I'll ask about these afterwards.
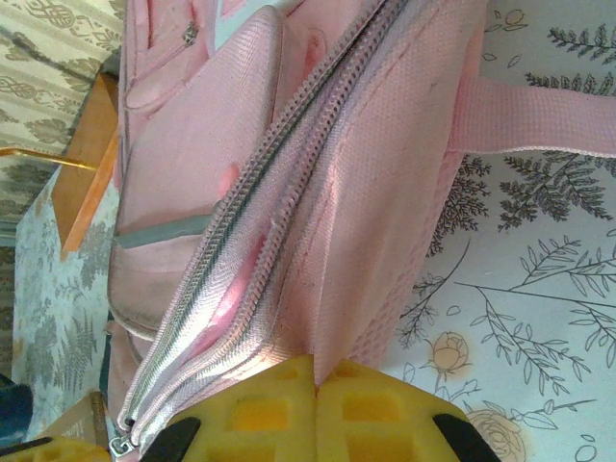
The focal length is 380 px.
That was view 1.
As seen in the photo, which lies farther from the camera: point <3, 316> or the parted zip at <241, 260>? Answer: Point <3, 316> is further away.
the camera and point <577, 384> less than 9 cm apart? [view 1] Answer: no
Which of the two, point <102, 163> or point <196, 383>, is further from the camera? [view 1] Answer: Looks like point <102, 163>.
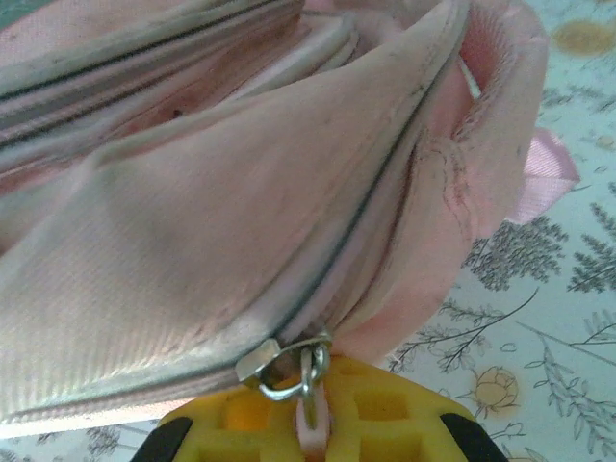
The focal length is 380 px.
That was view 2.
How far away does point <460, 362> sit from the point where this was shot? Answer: That's 17.6 cm.
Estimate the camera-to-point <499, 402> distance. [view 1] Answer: The camera is 16.3 cm from point <499, 402>.
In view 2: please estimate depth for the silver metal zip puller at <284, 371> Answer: That's 8.1 cm.
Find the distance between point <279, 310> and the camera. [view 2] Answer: 7.9 cm from the camera.
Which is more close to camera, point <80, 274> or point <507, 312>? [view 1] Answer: That's point <507, 312>.
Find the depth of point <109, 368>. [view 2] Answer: It's about 7.8 cm away.
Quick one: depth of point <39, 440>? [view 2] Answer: I'd say 18.6 cm.
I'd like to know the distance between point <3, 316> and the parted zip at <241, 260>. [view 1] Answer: Best guess: 89.0 cm.
